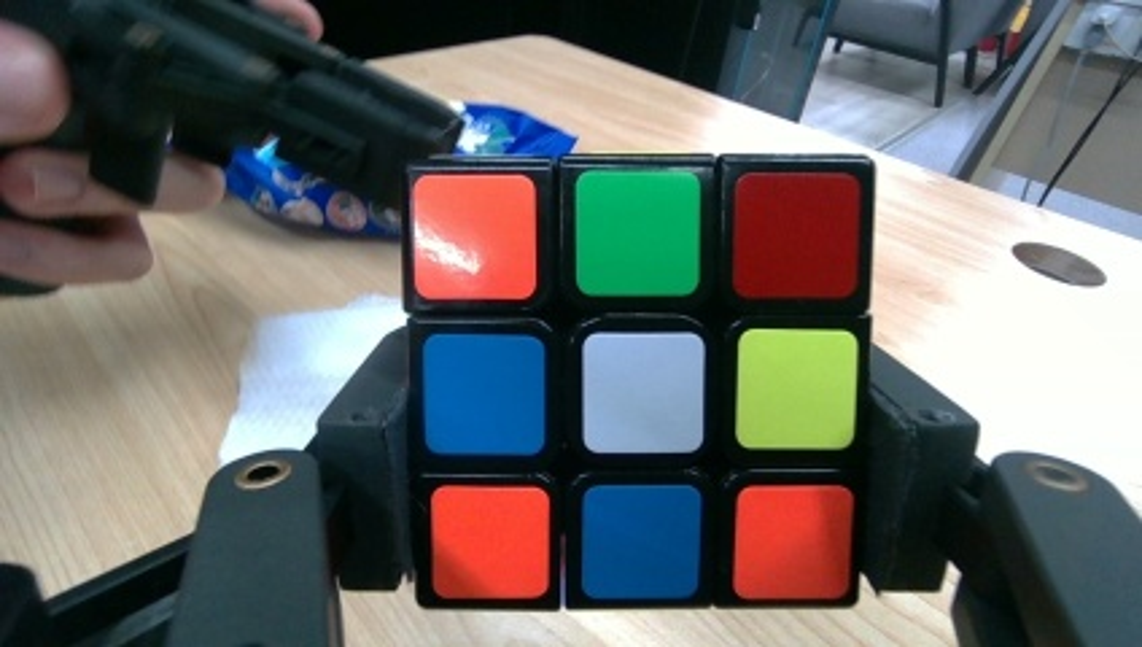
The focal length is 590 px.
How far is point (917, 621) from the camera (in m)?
0.177
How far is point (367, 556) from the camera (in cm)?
7.2
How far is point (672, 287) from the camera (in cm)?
7.5
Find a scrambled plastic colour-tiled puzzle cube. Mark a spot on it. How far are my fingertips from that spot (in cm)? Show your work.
Where the fingertips would meet: at (615, 357), depth: about 11.2 cm
Scrambled plastic colour-tiled puzzle cube: at (636, 287), depth: about 7.5 cm
Forward = object depth - fingertip depth = 7.5 - 11.2 = -3.7 cm
Right of the fingertips: about 0.0 cm
Down from the fingertips: about -1.1 cm
Total distance = sqrt(forward^2 + right^2 + down^2) = sqrt((-3.7)^2 + 0.0^2 + (-1.1)^2) = 3.9 cm
